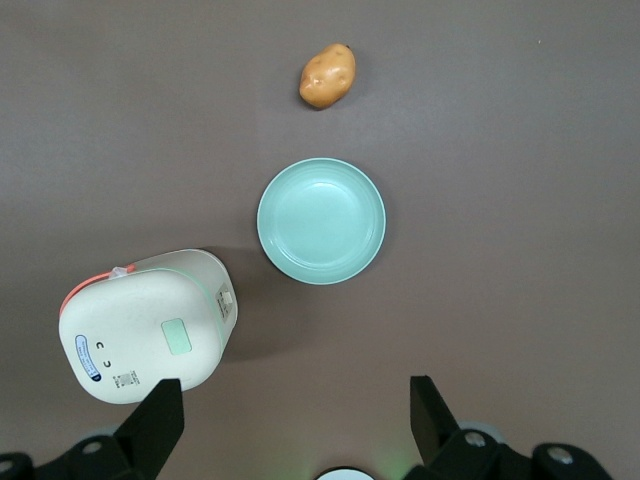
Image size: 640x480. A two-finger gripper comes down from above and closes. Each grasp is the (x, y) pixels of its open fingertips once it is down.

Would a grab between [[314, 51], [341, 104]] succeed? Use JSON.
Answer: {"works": true}

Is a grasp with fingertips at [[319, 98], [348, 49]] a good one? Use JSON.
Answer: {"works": false, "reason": "finger_hits_object"}

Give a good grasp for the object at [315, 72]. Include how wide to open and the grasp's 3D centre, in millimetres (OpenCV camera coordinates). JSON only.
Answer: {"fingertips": [[310, 52], [345, 104]], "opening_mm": 87, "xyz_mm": [5, -235, 557]}

